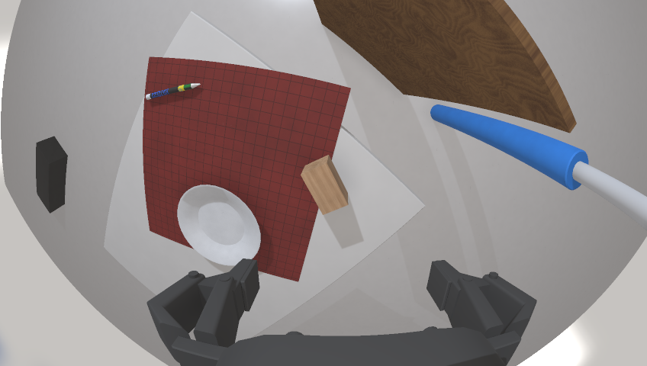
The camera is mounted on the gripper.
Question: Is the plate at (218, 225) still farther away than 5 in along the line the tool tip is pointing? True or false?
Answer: True.

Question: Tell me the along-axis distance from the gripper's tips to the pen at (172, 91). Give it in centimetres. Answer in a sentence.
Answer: To be level with the pen at (172, 91), the gripper must still advance 25.3 cm.

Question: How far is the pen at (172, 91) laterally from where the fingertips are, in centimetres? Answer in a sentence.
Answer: The side offset from the fingertips to the pen at (172, 91) works out to 27.1 cm to the left.

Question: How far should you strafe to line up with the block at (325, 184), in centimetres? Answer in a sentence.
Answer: The lateral shift required before the jaws line up with the block at (325, 184) is 1.3 cm to the left.

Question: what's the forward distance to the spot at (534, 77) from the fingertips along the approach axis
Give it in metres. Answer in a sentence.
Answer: Ignoring sideways offset, the spot at (534, 77) is ahead of the fingertips along the approach axis by 0.121 m.

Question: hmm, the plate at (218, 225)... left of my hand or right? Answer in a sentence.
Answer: Aligning the TCP with the plate at (218, 225) requires a shift to the left.

